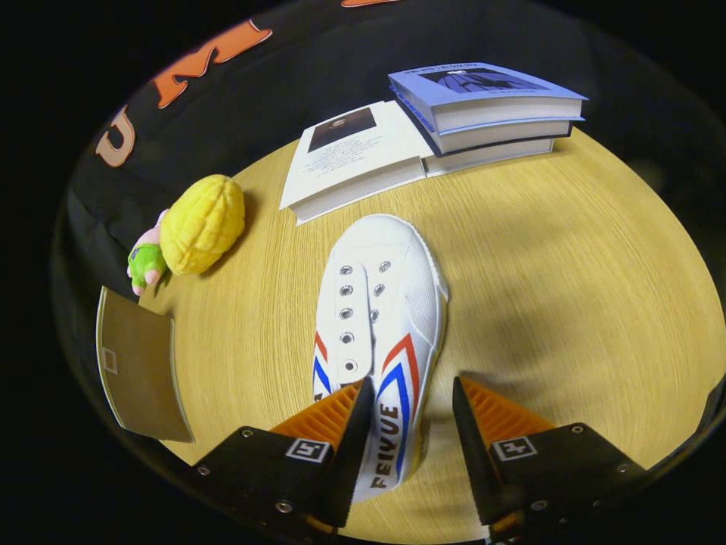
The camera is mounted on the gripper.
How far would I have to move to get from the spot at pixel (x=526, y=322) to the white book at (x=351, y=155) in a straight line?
280 mm
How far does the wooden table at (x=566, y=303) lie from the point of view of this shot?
143 mm
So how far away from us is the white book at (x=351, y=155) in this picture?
276 mm
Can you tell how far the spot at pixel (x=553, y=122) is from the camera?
154 mm
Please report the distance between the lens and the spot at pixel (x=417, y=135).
247 mm
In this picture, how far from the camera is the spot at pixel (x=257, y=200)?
386 mm
